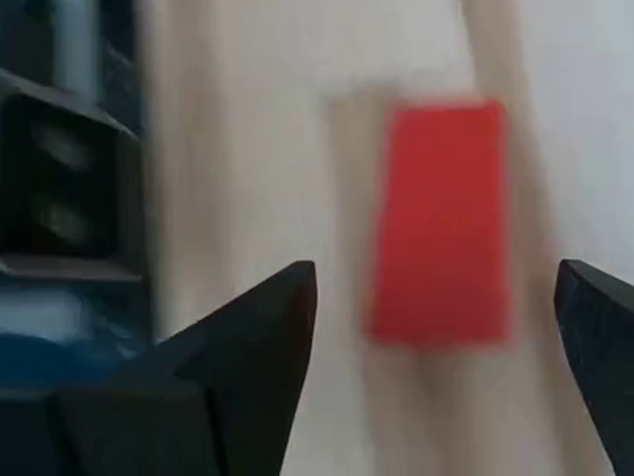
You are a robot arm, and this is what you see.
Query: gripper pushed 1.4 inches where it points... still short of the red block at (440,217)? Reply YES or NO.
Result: NO
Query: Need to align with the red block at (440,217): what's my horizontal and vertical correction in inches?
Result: 0.1 inches right, then 0.3 inches up
